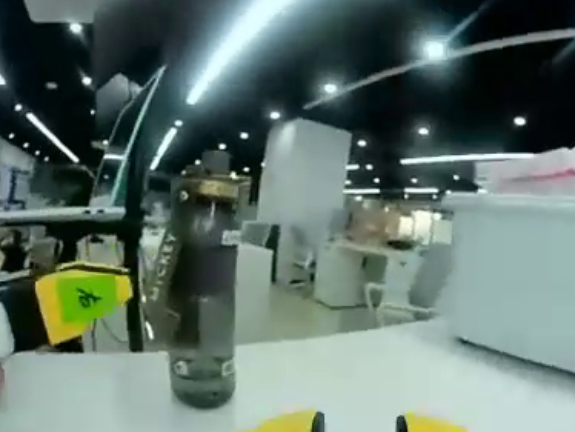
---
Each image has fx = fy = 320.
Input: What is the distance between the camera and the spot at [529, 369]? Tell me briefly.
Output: Close to 35.7 cm.
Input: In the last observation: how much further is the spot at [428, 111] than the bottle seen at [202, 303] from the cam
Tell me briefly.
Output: About 391.4 cm further away.
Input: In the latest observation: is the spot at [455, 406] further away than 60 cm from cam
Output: No
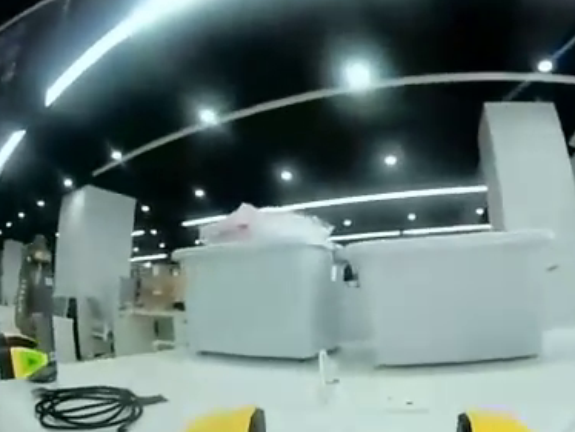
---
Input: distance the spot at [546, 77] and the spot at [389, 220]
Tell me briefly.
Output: My estimate is 332.5 cm.
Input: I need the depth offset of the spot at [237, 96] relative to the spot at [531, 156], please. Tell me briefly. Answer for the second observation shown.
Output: That's about 104.4 cm.
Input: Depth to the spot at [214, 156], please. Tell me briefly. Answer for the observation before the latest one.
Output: Somewhere near 30.6 cm.
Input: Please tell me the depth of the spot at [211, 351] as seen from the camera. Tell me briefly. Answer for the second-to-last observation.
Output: Somewhere near 28.9 cm.
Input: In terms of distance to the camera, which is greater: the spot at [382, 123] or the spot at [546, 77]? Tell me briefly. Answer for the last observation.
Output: The spot at [382, 123] is more distant.
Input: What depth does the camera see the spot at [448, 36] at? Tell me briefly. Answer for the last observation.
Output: I'd say 215.7 cm.
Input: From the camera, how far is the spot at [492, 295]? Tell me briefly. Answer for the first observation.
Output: 45.0 cm or so.
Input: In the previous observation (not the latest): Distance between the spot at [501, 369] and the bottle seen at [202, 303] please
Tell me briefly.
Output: Best guess: 43.5 cm.
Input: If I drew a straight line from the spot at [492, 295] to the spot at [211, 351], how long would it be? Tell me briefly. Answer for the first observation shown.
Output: They're about 44.7 cm apart.
